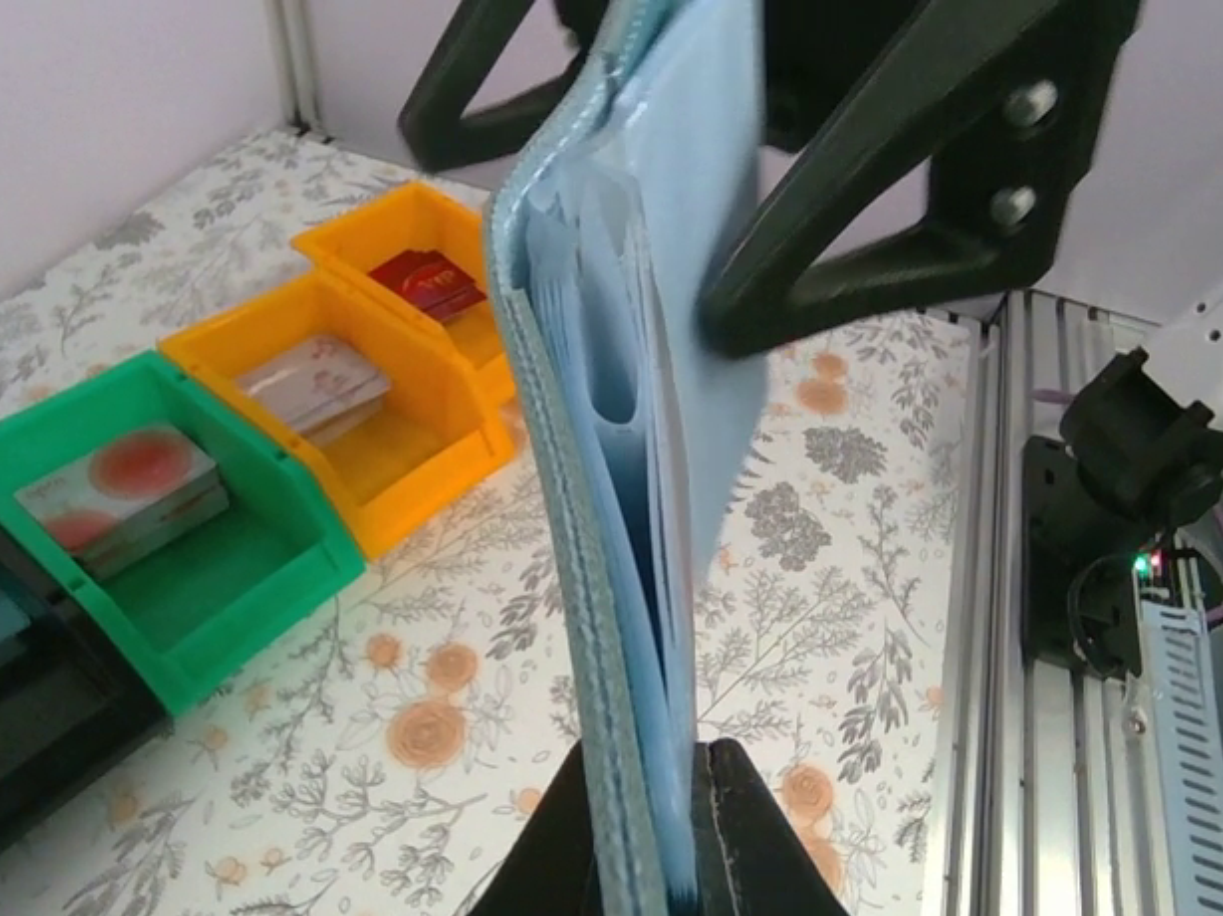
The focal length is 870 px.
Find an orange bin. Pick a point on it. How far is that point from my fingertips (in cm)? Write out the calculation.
Where the fingertips would meet: pixel (661, 787), depth ~ 9.5 cm
Orange bin: pixel (379, 458), depth ~ 56.5 cm
Ahead = object depth - fingertip depth = 56.5 - 9.5 = 47.0 cm
Right of the fingertips ~ -17.6 cm
Down from the fingertips ~ -4.5 cm
Distance = sqrt(ahead**2 + right**2 + down**2) = sqrt(47.0**2 + (-17.6)**2 + (-4.5)**2) = 50.4 cm
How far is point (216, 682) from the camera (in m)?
0.423
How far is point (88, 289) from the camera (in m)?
0.647
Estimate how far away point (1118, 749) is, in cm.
48.9
